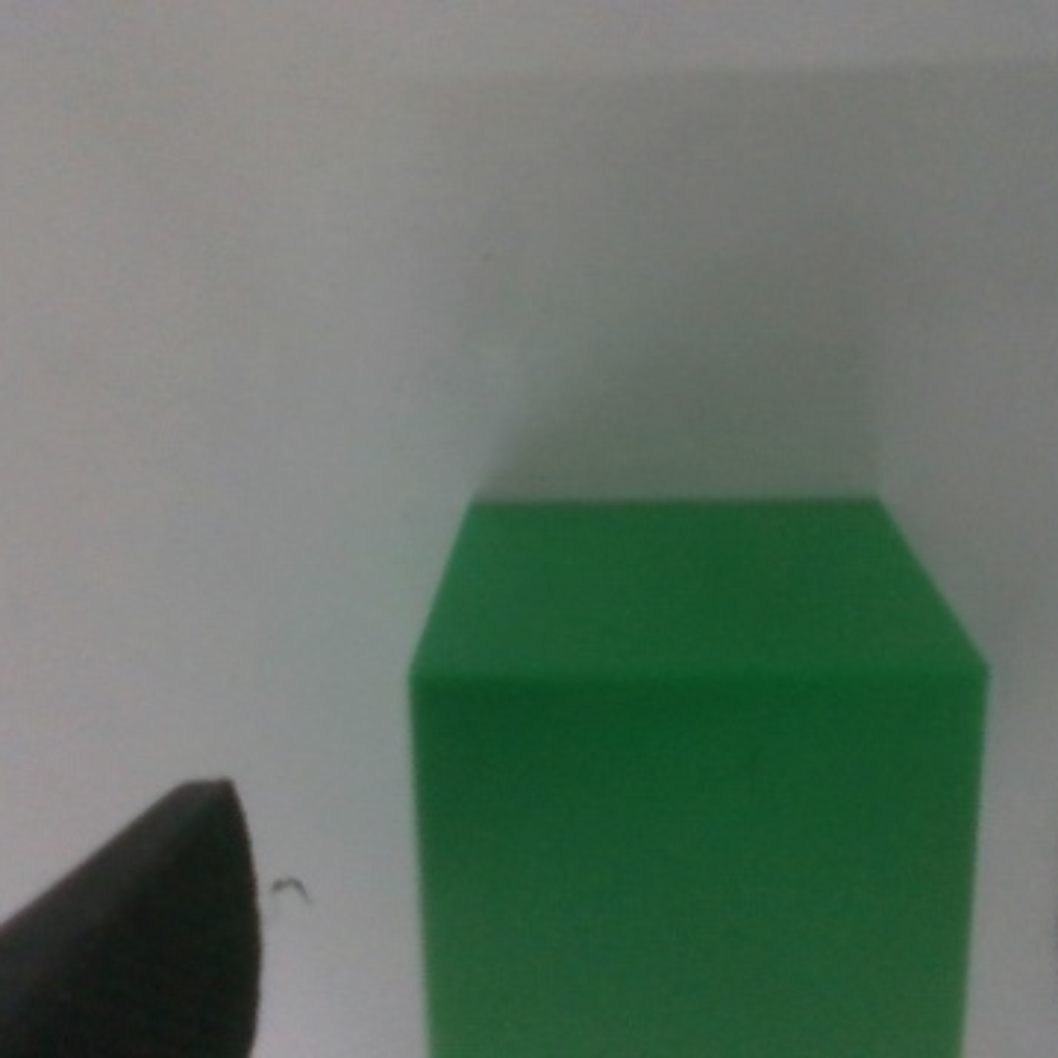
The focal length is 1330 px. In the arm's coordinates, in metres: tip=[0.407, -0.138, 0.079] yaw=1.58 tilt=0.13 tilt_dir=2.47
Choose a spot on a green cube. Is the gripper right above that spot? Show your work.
Green cube: pixel (697, 771)
Where the gripper would land: (669, 876)
Offset right in the picture: about 0.003 m
Offset up in the picture: about 0.010 m
Picture right, in the arm's axes = (cos(yaw), sin(yaw)) = (cos(1.58), sin(1.58)) = (-0.009, 1.000)
Picture up, in the arm's axes = (-sin(yaw), cos(yaw)) = (-1.000, -0.009)
Move = offset right * picture right + offset up * picture up = 0.003 * (-0.009, 1.000) + 0.010 * (-1.000, -0.009) = (-0.010, 0.003) m
Target = tip + move = (0.407, -0.138) + (-0.010, 0.003) = (0.397, -0.135) m
Distance to move = sqrt((-0.010)^2 + 0.003^2) = 0.010 m
Lined up (within 0.02 m)? 0.010 < 0.02, so yes
